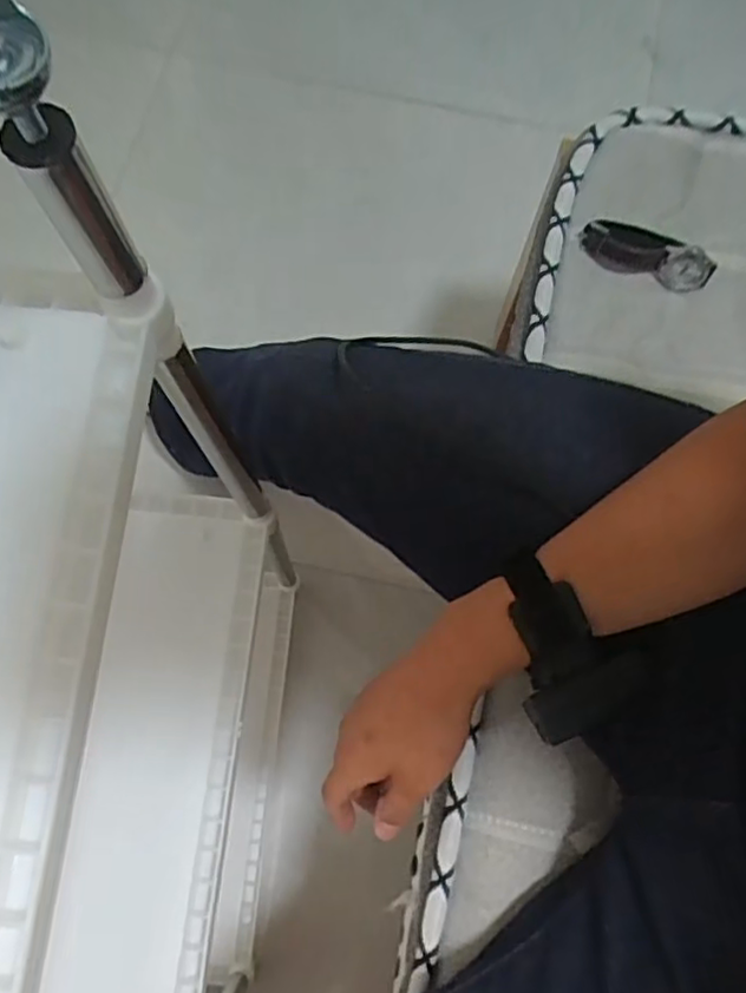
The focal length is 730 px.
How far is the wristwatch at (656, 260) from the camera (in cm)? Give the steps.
Opposite edges: (580, 233), (711, 277)
Actual size ≈ 11.6 cm
Size in the image = √((711 − 580)² + (277 − 233)²) = 138 px
Depth = focal length × actual size ÷ size in the image = 730 × 11.6 ÷ 138 = 61.4 cm
